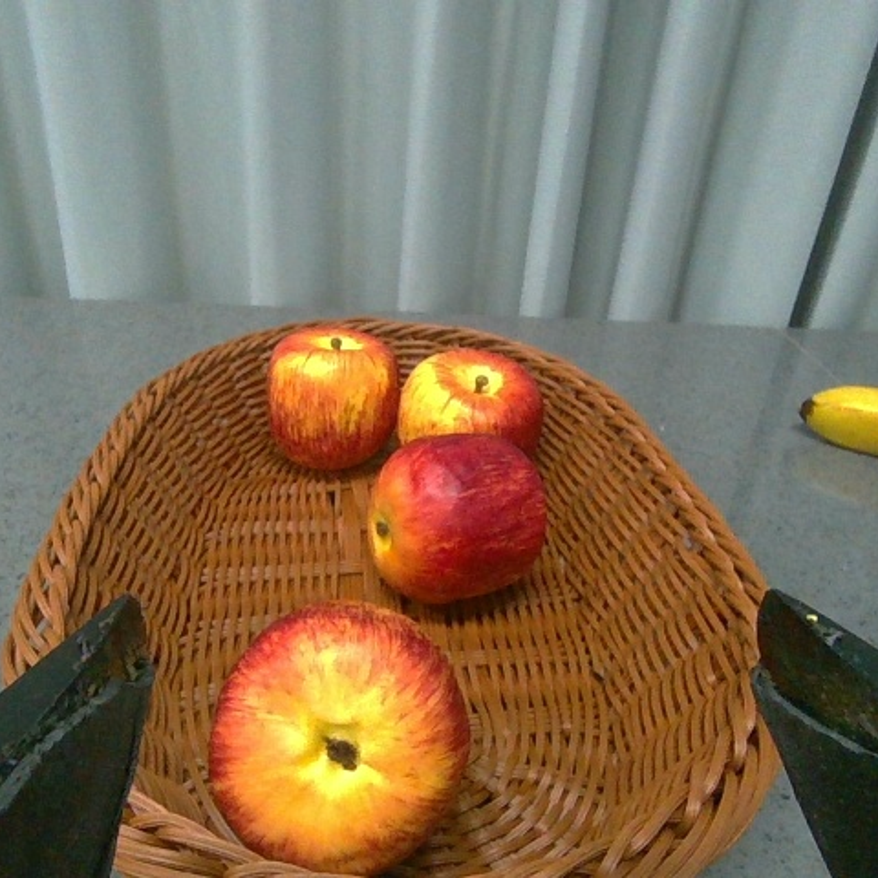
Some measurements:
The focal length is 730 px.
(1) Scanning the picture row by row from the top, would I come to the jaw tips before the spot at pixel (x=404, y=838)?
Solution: Yes.
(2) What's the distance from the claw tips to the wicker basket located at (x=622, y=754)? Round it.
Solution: I'd put it at 17 cm.
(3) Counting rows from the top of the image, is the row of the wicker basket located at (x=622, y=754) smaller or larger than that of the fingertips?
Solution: The row number is larger for the wicker basket located at (x=622, y=754).
